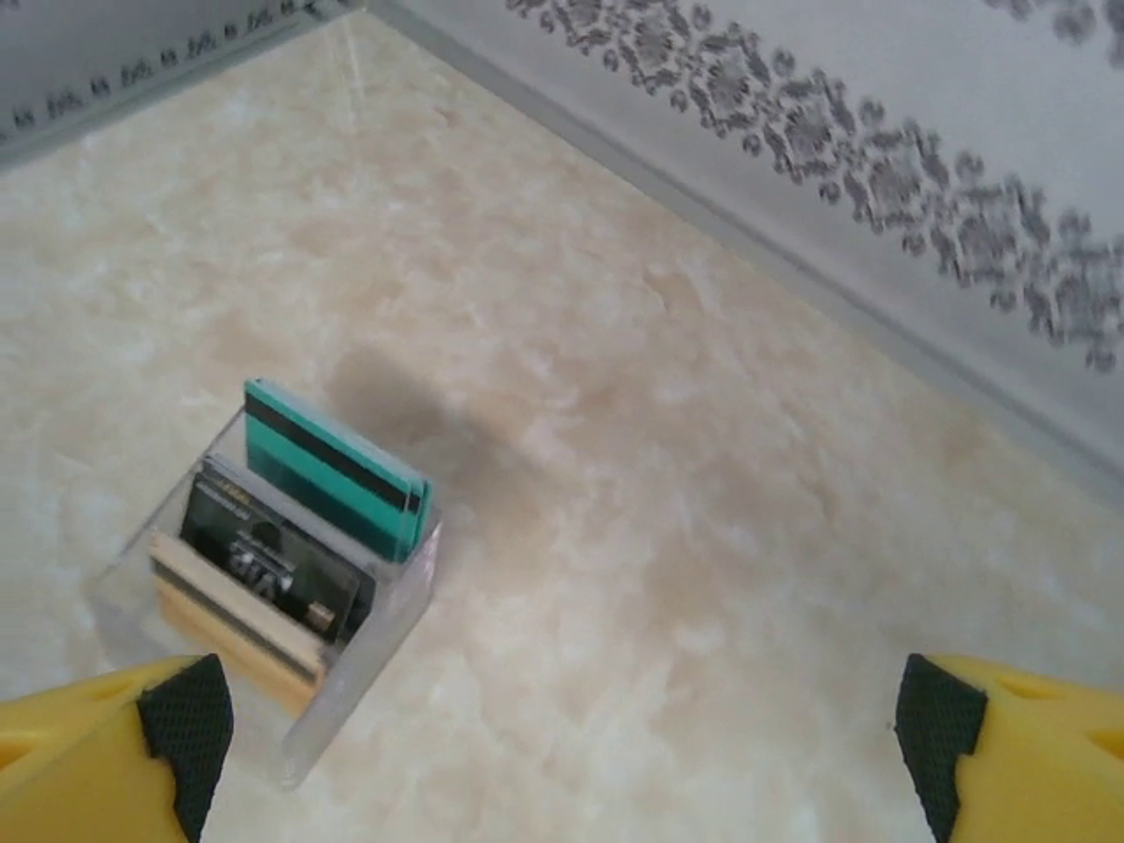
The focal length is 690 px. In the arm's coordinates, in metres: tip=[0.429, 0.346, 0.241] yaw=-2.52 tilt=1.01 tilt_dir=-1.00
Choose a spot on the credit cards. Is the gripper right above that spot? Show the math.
Credit cards: pixel (334, 469)
Where the gripper would land: (519, 803)
Gap right in the image ≈ -0.081 m
Gap up in the image ≈ 0.117 m
Image right, in the arm's axes = (cos(yaw), sin(yaw)) = (cos(-2.52), sin(-2.52)) = (-0.813, -0.582)
Image up, in the arm's axes = (-sin(yaw), cos(yaw)) = (0.582, -0.813)
Move = gap right · image right + gap up · image up = -0.081 · (-0.813, -0.582) + 0.117 · (0.582, -0.813) = (0.134, -0.048) m
Goal = tip + move = (0.429, 0.346) + (0.134, -0.048) = (0.563, 0.298) m
Length of the move = √(0.134² + (-0.048)²) = 0.142 m
Lined up (within 0.02 m)? 0.142 ≥ 0.02, so no
